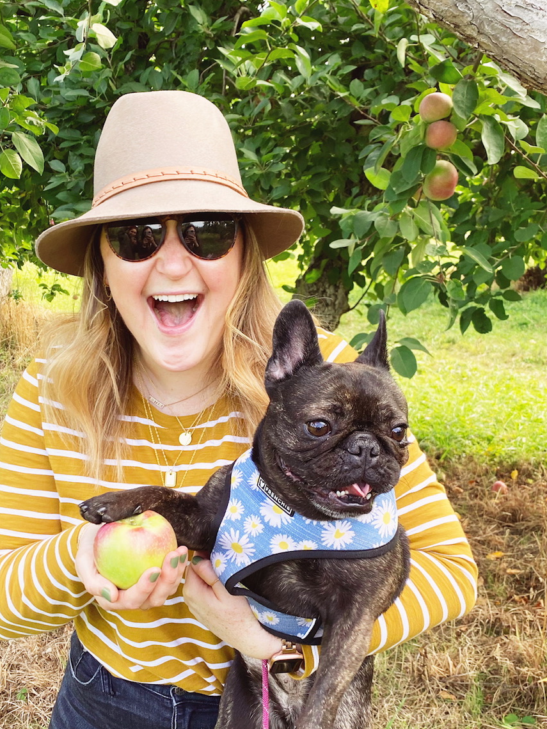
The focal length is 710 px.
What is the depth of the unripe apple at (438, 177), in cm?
235.0
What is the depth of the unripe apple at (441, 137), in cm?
219.5
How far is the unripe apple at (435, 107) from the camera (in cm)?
220.7
